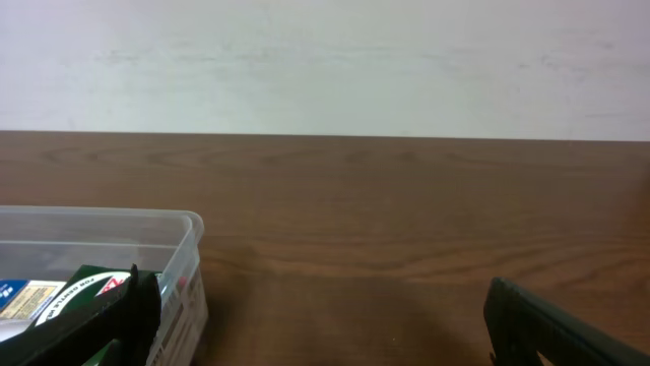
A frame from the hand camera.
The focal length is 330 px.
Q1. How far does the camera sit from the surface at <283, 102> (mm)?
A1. Close to 588 millimeters.

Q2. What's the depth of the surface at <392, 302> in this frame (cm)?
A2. It's roughly 29 centimeters from the lens.

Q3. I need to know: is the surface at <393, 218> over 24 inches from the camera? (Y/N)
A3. N.

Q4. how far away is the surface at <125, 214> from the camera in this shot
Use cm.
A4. It's about 25 centimeters away.

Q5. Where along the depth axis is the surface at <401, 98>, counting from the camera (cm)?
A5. Maybe 57 centimeters.

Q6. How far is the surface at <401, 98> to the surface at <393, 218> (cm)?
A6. Close to 26 centimeters.

